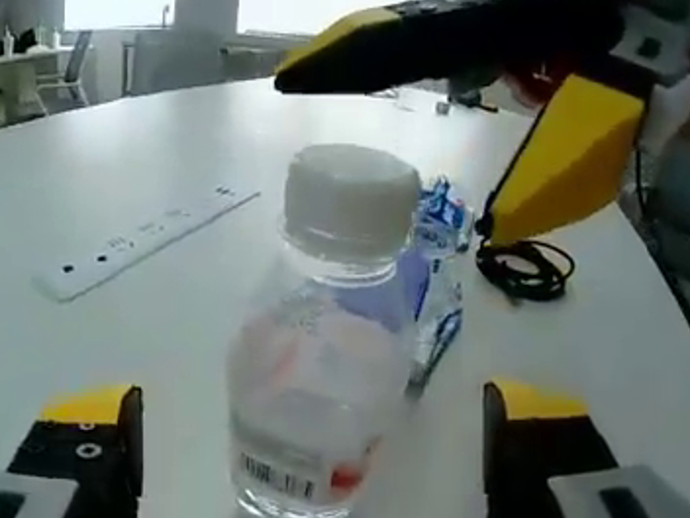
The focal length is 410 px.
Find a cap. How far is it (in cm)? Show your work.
Position in the image: (351, 197)
Opposite edges: (286, 190), (413, 218)
Apparent size = sqrt((413 - 286)**2 + (218 - 190)**2) = 130 px
Physical size ~ 3.0 cm
Distance = focal length * physical size / apparent size = 410 * 3.0 / 130 = 9.5 cm
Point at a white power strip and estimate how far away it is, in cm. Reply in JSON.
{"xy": [87, 271], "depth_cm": 31.7}
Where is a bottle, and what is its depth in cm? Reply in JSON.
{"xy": [322, 348], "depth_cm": 9.7}
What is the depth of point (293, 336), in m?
0.097
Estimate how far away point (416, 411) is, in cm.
23.4
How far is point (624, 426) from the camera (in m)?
0.208
